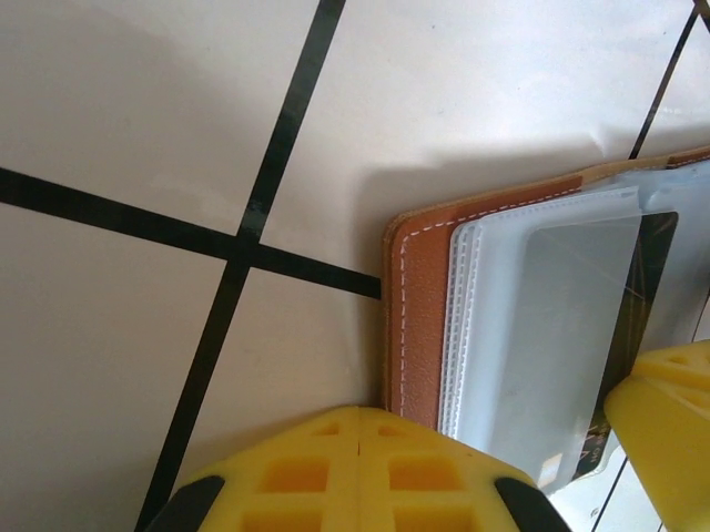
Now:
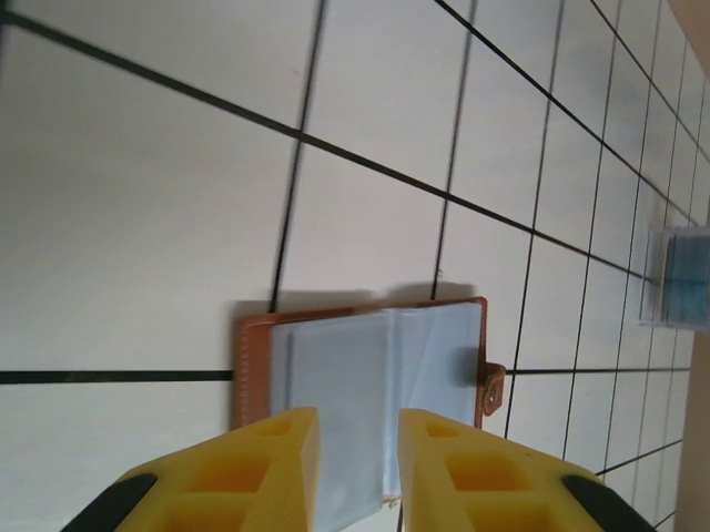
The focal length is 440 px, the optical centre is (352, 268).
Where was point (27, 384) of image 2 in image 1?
[345, 290]
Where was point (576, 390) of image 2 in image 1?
out of view
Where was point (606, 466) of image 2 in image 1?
out of view
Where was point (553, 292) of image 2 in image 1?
out of view
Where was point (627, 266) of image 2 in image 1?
out of view
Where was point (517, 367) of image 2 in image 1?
out of view
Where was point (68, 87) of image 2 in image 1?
out of view
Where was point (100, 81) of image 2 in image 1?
out of view
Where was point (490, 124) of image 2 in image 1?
out of view
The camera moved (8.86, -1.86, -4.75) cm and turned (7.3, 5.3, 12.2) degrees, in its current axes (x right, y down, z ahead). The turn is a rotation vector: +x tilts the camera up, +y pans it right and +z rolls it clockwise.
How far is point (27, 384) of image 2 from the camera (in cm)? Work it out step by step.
Same point in image 1: (345, 290)
Lens distortion: small
With the camera's turn undone = (345, 290) rotated by (-7.3, -5.3, -12.2) degrees = (315, 352)
Parallax in x = 315 - 27 = 288 px
Pixels from centre = 315 - 352 = -37 px
Depth = (focal length × move right - pixels from centre × move ahead) / parallax = (440 × 8.86 - (-37) × (-4.75)) / 288 = (3898.4 - 175.75) / 288 = 3722.65 / 288 = 12.9 cm
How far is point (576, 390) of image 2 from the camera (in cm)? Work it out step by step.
Same point in image 1: out of view, so can't triangulate
Depth ≈ 37.5 cm
